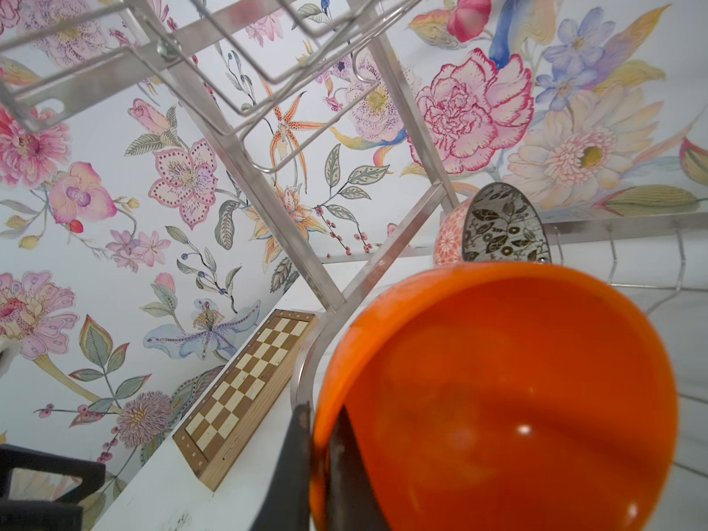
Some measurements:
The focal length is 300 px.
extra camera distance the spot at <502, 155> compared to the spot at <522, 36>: 7.7 cm
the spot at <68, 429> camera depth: 42.9 cm
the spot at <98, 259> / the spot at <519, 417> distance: 60.7 cm
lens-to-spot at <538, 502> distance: 11.9 cm
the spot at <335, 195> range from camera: 58.6 cm
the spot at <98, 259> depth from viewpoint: 46.0 cm
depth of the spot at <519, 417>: 12.8 cm
